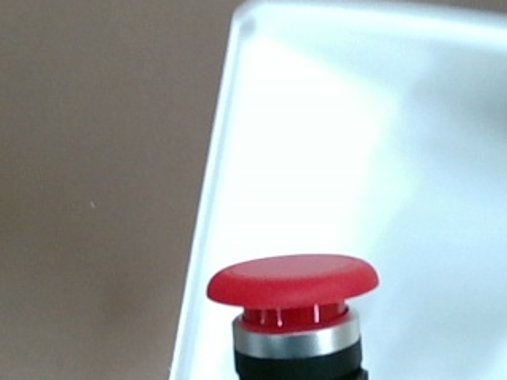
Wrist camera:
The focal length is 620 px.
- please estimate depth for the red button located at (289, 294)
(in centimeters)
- 13.3 cm
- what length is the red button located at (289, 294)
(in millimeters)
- 36 mm
